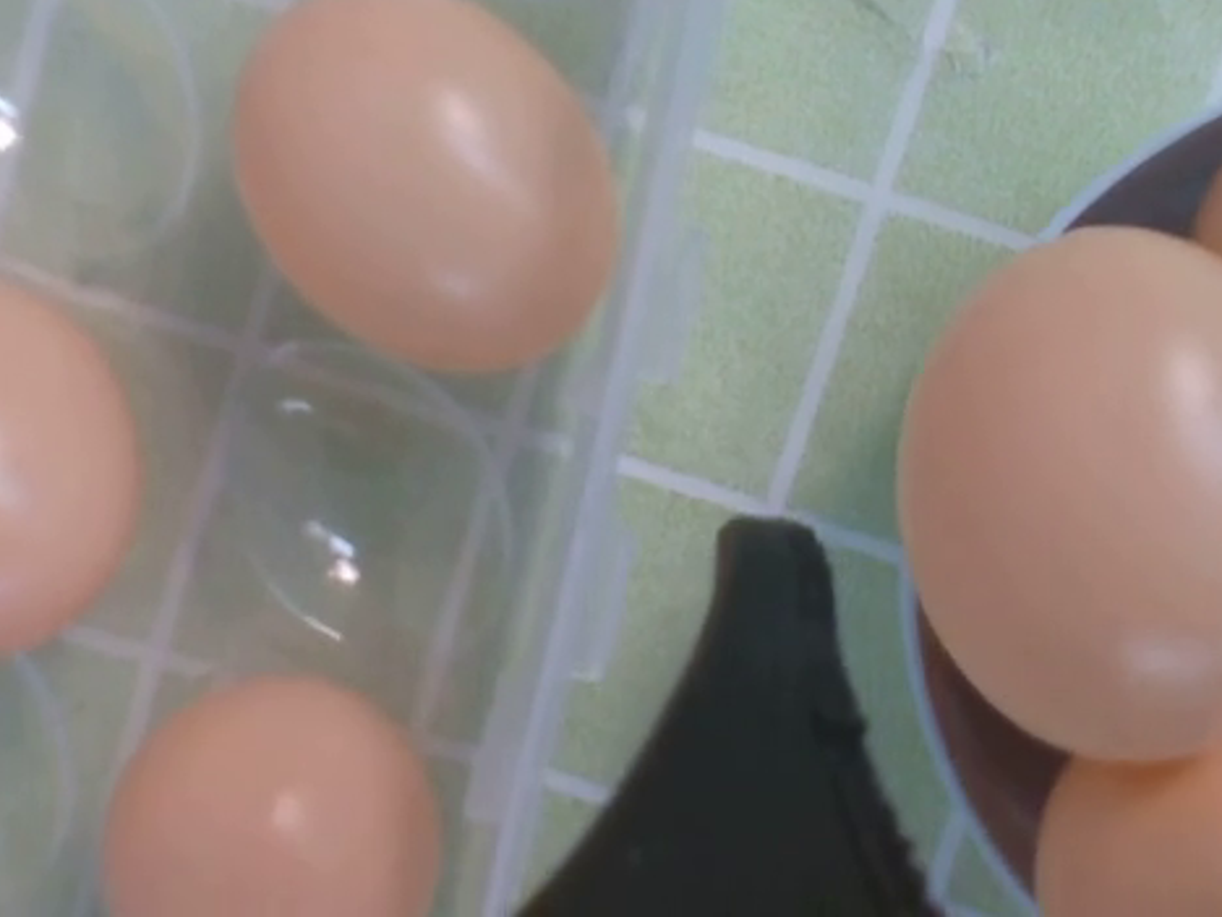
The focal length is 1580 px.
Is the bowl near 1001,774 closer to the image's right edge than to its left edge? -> Yes.
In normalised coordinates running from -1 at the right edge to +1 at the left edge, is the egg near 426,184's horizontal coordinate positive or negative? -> Positive.
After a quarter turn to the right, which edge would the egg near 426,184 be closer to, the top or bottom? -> Top.
